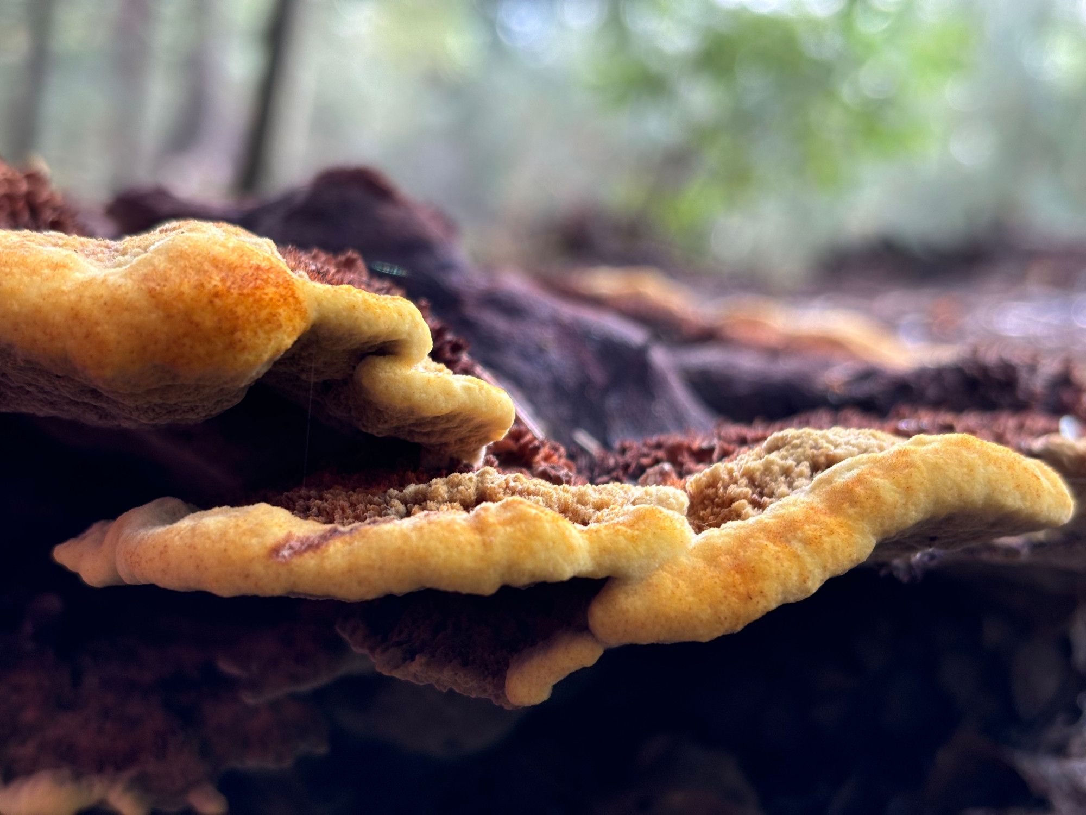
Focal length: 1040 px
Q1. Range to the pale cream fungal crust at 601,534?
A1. about 14.2 centimetres

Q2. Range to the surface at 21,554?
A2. about 19.4 centimetres

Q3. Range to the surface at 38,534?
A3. about 19.3 centimetres

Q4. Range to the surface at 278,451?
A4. about 17.5 centimetres

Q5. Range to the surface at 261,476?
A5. about 17.6 centimetres

